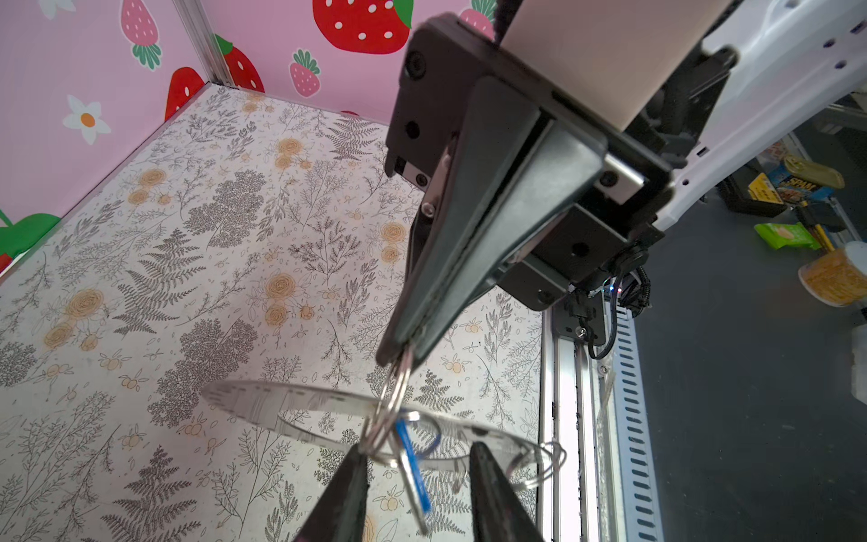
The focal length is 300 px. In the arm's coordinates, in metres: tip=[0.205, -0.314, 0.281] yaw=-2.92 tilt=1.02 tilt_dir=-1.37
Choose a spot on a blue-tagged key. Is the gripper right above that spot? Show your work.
Blue-tagged key: pixel (398, 424)
Going straight down, the gripper lands at: (417, 460)
Error right in the picture: about -0.006 m
Error up in the picture: about 0.006 m
Picture right, in the arm's axes = (cos(yaw), sin(yaw)) = (cos(-2.92), sin(-2.92)) = (-0.976, -0.220)
Picture up, in the arm's axes = (-sin(yaw), cos(yaw)) = (0.220, -0.976)
Move = error right * picture right + error up * picture up = -0.006 * (-0.976, -0.220) + 0.006 * (0.220, -0.976) = (0.007, -0.005) m
Goal = tip + move = (0.205, -0.314) + (0.007, -0.005) = (0.212, -0.319) m
Distance to move = sqrt(0.007^2 + (-0.005)^2) = 0.009 m
Lined up (within 0.02 m)? 0.009 < 0.02, so yes
